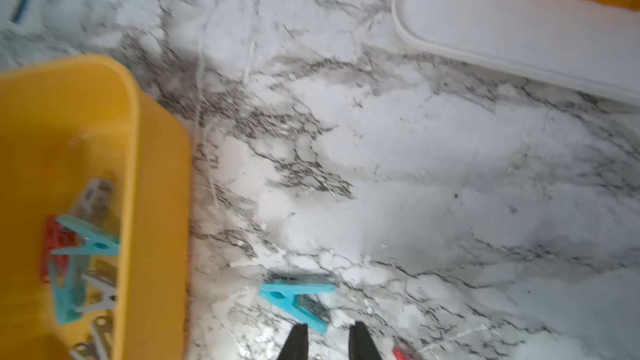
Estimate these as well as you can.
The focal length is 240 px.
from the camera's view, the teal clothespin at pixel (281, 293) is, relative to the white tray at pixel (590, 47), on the left.
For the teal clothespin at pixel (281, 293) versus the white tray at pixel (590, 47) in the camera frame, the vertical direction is down.
